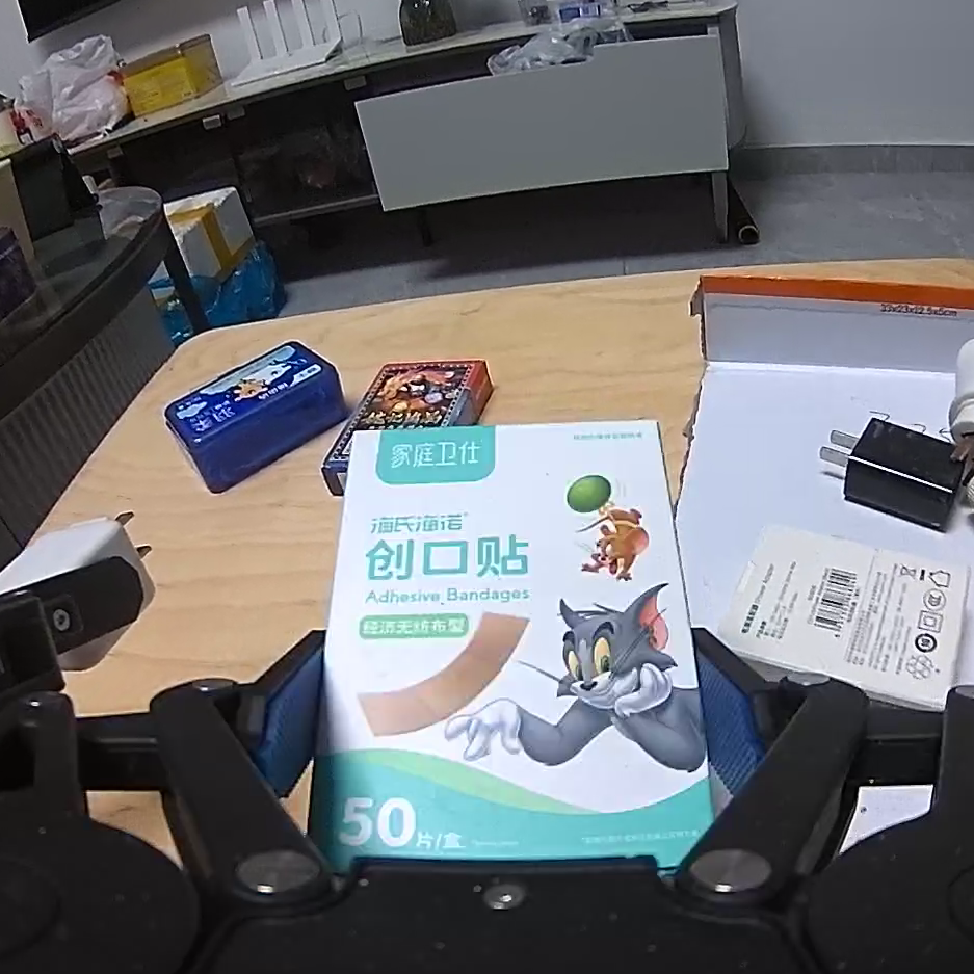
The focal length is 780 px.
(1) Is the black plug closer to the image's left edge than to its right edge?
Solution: no
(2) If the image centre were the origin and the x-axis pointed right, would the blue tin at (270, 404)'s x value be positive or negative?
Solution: negative
